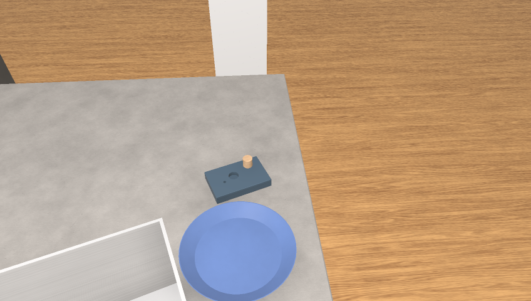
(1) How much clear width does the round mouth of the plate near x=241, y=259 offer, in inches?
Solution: 6.4in.
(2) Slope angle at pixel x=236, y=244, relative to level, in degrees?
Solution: 0 degrees.
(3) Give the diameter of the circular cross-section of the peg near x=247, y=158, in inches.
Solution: 0.7in.
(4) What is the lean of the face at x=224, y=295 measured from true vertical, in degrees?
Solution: 53 degrees.
